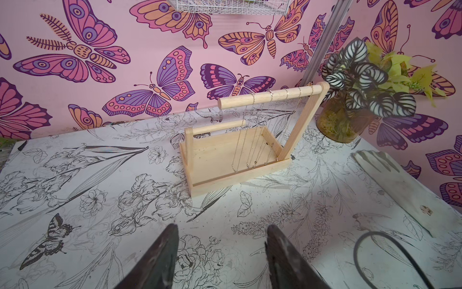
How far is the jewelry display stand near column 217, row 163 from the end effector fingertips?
14.9 inches
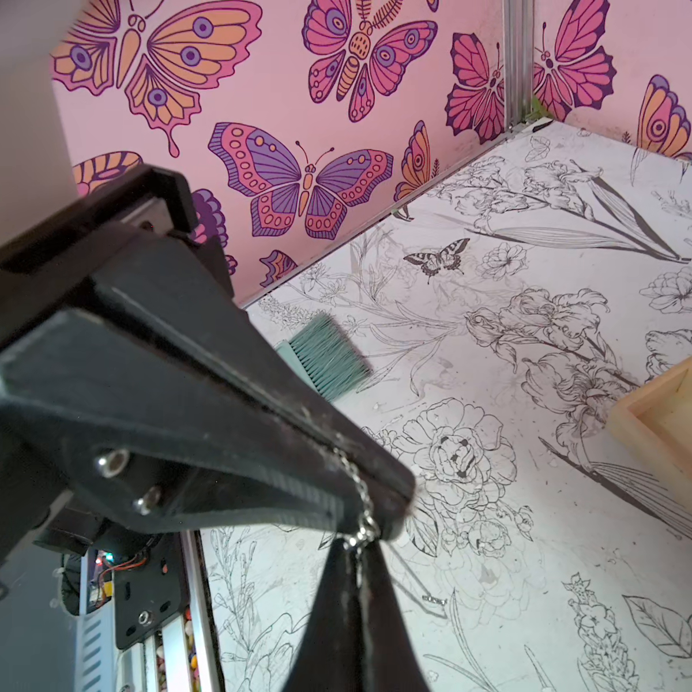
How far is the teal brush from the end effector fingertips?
15.1 inches
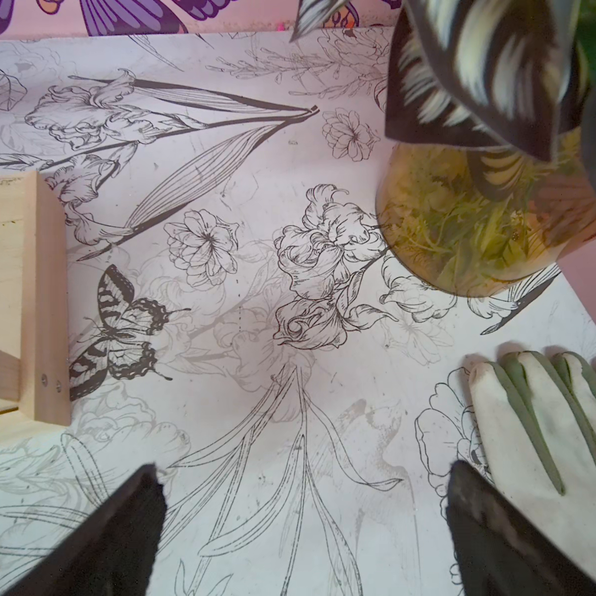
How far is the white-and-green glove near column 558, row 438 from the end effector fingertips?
8.5 inches
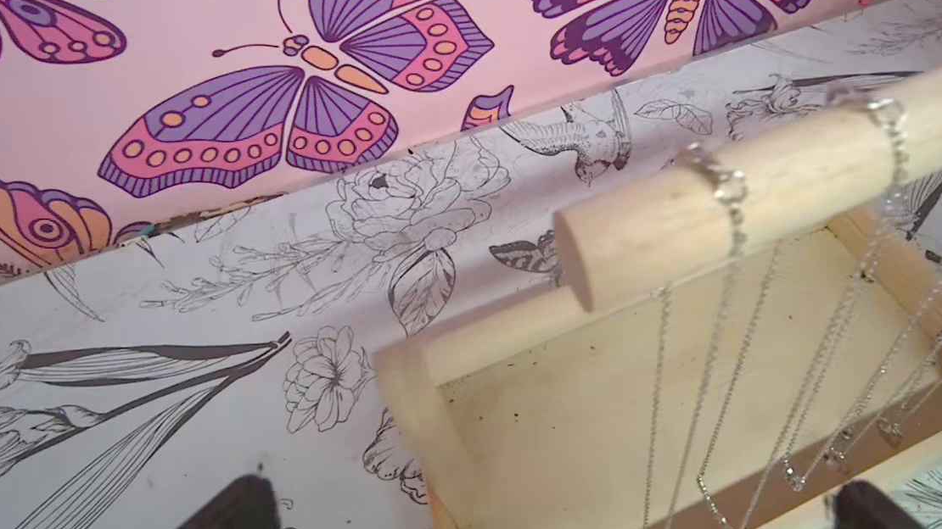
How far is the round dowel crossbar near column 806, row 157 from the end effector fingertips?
2.8 inches
